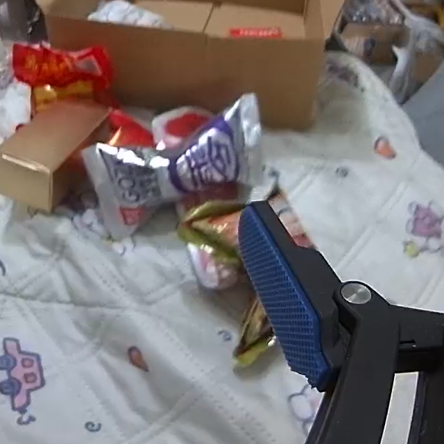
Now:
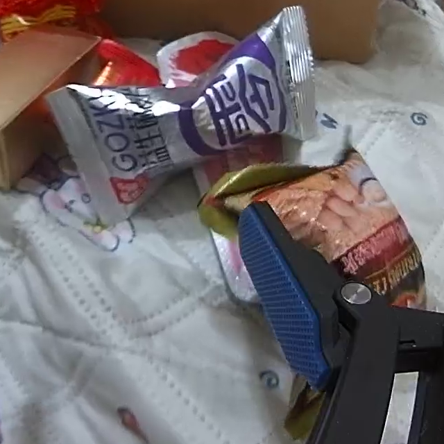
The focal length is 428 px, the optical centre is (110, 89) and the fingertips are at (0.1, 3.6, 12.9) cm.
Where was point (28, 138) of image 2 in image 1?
[62, 179]
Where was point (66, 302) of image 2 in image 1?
[94, 283]
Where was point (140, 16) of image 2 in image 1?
[139, 92]
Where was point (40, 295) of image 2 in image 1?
[74, 282]
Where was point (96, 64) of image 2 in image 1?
[108, 128]
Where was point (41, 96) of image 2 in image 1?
[76, 151]
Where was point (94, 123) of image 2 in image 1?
[111, 170]
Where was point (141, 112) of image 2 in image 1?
[143, 165]
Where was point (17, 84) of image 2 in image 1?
[59, 142]
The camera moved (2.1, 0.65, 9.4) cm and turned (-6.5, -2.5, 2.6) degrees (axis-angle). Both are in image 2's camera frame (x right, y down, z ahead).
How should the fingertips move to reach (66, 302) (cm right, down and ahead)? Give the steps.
Match in image 1: (94, 283)
Lens distortion: large, but it has little effect on this depth
Corrected for the turn = (94, 283) rotated by (6.5, 2.5, -2.6) degrees = (120, 227)
Parallax in y = 227 - 302 = -75 px
Pixels from centre = 227 - 89 = 138 px
Depth = (focal length * move down - pixels from centre * move ahead) / parallax = (428 * 0.65 - 138 * 9.4) / (-75) = (278.2 - 1297.2) / (-75) = -1019 / (-75) = 13.6 cm
Right of the camera ~ -1.6 cm
Down from the camera ~ 7.5 cm
From the fingertips = (right, down, depth) - fingertips = (-1.6, 7.5, 13.6) - (0.1, 3.6, 12.9) = (-1.7, 3.9, 0.7) cm
Would closing now pinch that exact spot? no
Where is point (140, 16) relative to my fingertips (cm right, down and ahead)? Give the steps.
Match in image 1: (139, 92)
Lens distortion: too large to triangulate
Depth ~ 26.9 cm
Right of the camera = (x - centre x) * depth / focal length = (140 - 110) * 26.9 / 428 = 1.9 cm
Down from the camera = (y - centre y) * depth / focal length = (16 - 89) * 26.9 / 428 = -4.6 cm
From the fingertips = (right, down, depth) - fingertips = (1.9, -4.6, 26.9) - (0.1, 3.6, 12.9) = (1.8, -8.2, 14.0) cm
Would closing now pinch that exact spot? no
